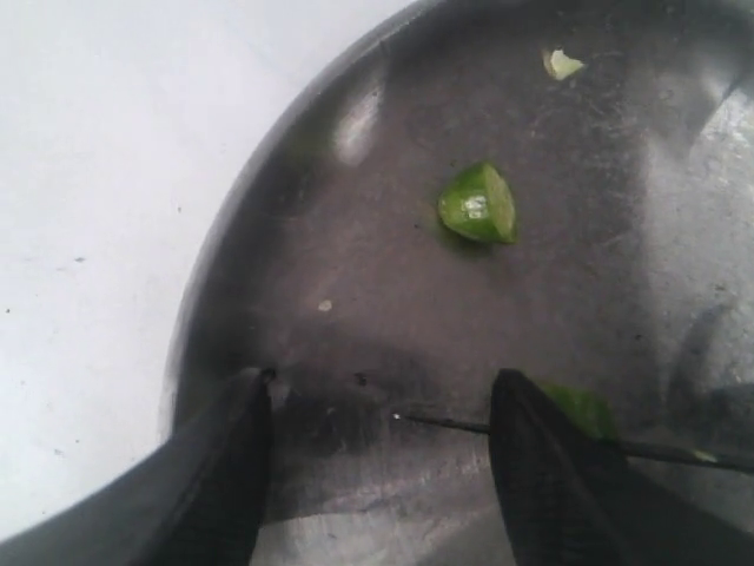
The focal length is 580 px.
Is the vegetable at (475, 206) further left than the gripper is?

No.

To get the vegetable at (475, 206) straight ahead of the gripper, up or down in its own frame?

Up.

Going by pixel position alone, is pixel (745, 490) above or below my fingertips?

Below.

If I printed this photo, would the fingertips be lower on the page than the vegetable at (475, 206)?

Yes.

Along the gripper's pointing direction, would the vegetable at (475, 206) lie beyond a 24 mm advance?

Yes.

